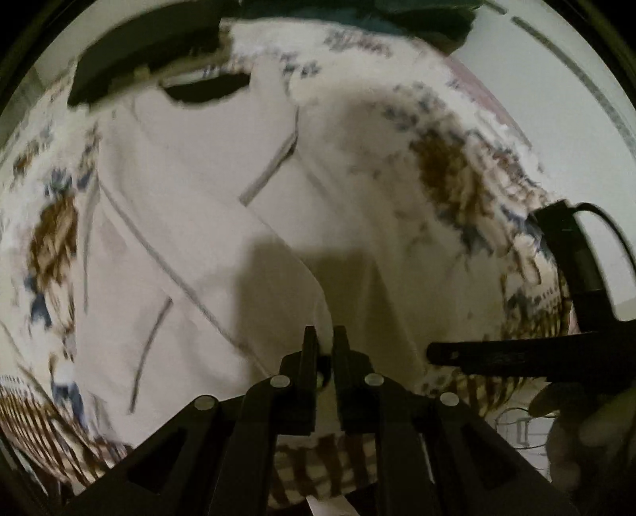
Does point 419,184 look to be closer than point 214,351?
No

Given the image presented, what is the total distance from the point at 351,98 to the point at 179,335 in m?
0.36

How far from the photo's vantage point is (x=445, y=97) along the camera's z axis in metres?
0.35

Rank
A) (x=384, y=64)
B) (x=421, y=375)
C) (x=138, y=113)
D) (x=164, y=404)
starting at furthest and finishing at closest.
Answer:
(x=384, y=64) > (x=138, y=113) > (x=421, y=375) > (x=164, y=404)

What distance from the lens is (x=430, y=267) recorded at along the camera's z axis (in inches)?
8.44

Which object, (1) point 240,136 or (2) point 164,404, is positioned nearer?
(2) point 164,404

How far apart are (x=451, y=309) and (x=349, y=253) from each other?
11.3cm

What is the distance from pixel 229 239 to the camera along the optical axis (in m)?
0.18

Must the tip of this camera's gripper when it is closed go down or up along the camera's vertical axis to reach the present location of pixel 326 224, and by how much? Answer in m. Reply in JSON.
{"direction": "up", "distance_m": 0.073}

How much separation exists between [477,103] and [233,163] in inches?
22.12

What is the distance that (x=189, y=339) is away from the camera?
0.17 metres

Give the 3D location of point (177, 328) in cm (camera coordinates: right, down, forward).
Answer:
(-11.3, 4.7, 16.7)

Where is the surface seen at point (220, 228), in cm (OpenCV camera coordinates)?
(-8.1, -3.3, 18.5)

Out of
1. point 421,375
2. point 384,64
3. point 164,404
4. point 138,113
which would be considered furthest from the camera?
point 384,64

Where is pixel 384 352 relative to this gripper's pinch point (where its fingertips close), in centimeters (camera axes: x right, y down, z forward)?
(5.2, 3.1, 5.2)

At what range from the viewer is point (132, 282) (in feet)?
0.55

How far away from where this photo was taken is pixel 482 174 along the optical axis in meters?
0.29

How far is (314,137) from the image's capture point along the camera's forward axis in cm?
24.6

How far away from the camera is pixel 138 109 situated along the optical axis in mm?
221

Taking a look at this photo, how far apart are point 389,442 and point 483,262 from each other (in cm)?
25.0

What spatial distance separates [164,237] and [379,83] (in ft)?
1.30

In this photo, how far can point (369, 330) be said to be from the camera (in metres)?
0.19

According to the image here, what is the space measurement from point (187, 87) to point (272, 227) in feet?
0.97

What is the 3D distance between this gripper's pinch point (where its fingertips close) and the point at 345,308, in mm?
63

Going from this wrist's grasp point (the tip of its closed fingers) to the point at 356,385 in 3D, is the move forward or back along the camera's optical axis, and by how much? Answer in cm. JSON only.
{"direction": "back", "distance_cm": 5.2}

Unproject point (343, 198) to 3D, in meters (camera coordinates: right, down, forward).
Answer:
(0.022, -0.066, 0.222)
